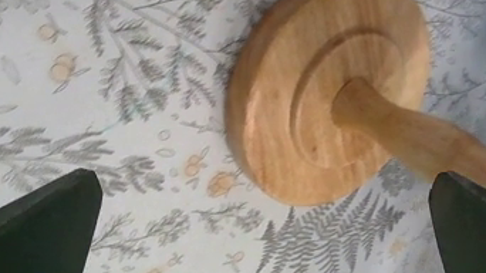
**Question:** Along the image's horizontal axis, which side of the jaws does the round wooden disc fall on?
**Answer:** right

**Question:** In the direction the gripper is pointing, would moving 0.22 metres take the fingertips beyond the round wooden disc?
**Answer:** yes

